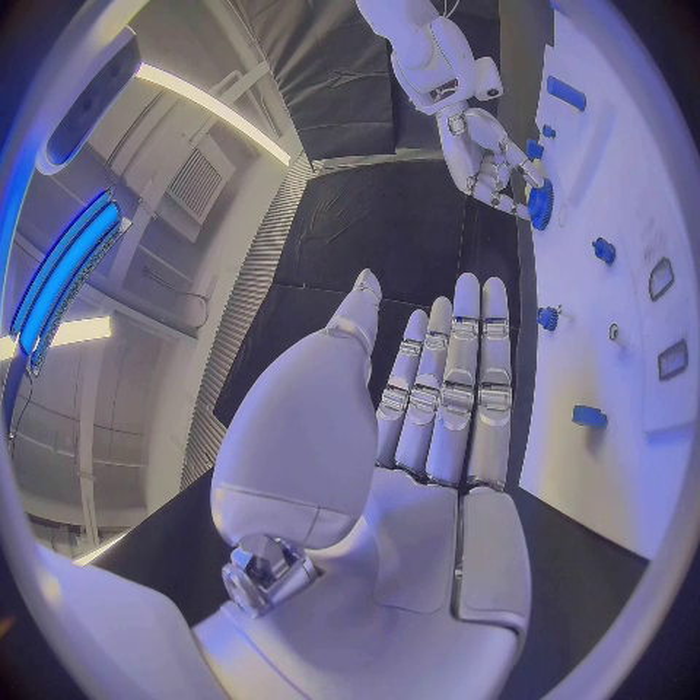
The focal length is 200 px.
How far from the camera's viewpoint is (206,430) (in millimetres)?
1130

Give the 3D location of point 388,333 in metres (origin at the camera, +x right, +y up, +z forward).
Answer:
(0.136, 0.060, 0.740)

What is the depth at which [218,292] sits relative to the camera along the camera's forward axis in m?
1.460

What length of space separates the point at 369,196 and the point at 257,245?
0.926m

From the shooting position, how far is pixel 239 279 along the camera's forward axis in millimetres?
1354

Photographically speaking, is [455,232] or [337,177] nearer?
[455,232]

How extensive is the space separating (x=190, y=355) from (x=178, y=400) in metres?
0.341

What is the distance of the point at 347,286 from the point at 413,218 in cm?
39.8

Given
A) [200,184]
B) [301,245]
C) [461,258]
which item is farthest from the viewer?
[200,184]

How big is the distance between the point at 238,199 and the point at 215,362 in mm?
1436

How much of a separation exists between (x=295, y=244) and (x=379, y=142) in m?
0.726

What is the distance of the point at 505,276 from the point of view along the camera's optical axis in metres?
0.581

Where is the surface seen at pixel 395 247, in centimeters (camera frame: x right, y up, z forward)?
(18.9, 36.9, 80.3)

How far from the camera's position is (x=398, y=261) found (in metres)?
0.782

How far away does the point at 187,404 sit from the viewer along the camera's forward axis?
1302mm

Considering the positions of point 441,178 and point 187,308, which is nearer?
point 441,178

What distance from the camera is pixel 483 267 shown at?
2.047 ft

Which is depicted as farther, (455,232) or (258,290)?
(258,290)

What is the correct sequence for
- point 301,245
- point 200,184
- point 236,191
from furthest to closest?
1. point 236,191
2. point 200,184
3. point 301,245

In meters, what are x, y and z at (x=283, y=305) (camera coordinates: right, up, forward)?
(-0.379, 0.208, 1.034)

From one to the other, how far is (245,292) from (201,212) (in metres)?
1.180

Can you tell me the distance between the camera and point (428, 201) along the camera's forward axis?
2.563ft

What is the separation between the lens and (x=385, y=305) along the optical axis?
771 mm
